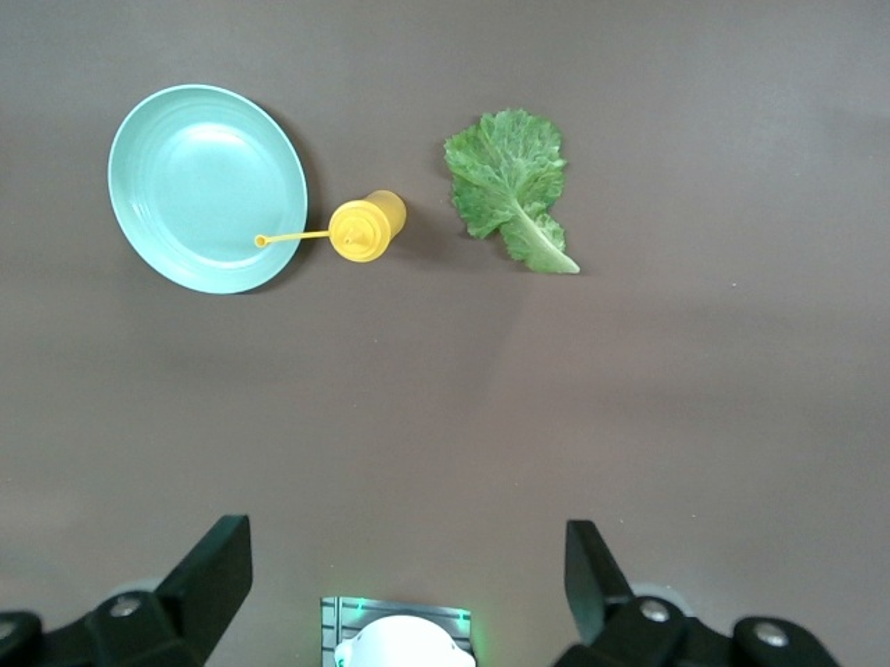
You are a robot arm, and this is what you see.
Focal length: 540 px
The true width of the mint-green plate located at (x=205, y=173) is 19.5 cm.
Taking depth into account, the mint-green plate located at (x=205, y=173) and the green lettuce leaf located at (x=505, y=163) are 30.0 cm apart.
